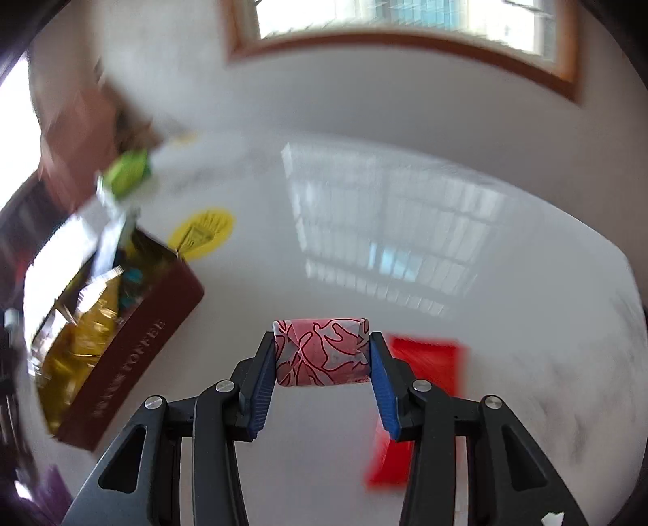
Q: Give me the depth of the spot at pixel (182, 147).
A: Somewhere near 57.4 cm.
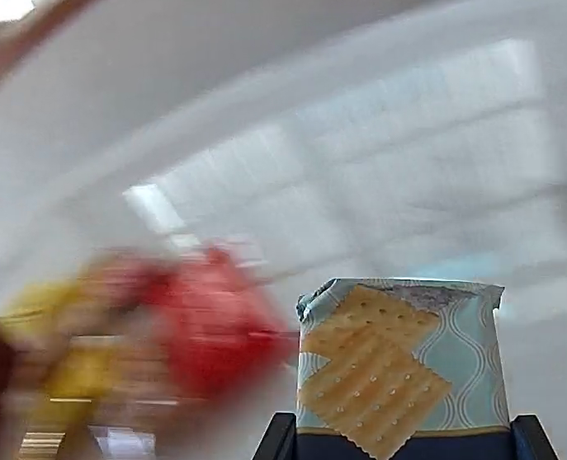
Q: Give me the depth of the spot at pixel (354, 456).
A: Somewhere near 9.7 cm.
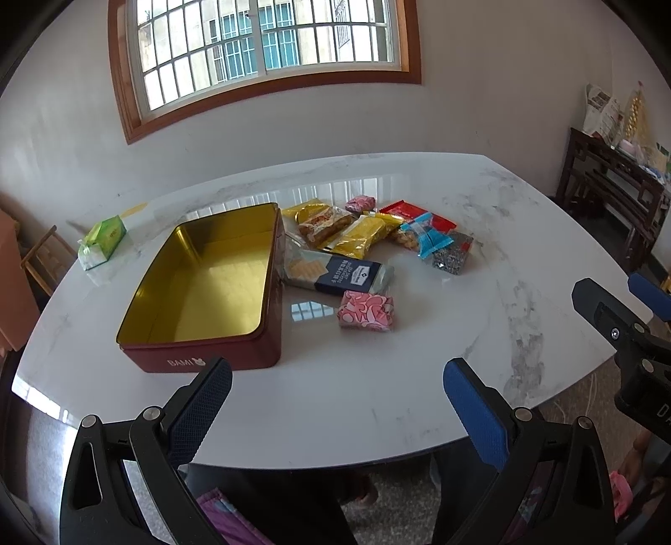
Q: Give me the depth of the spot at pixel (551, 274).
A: Somewhere near 26.8 cm.
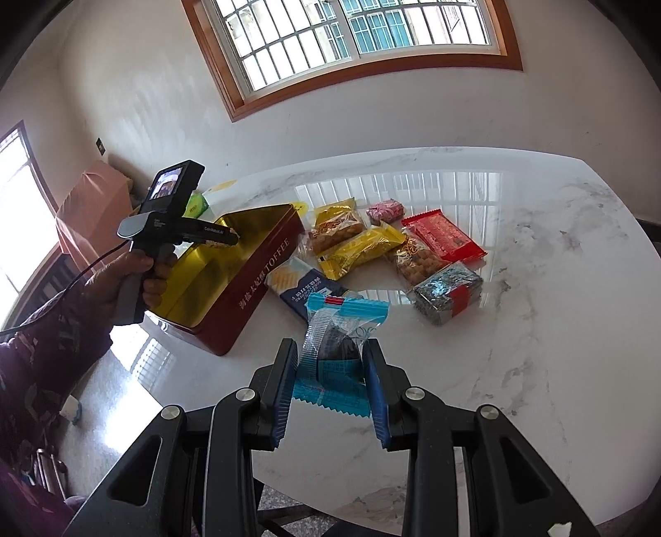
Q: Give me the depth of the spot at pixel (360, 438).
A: Somewhere near 16.0 cm.
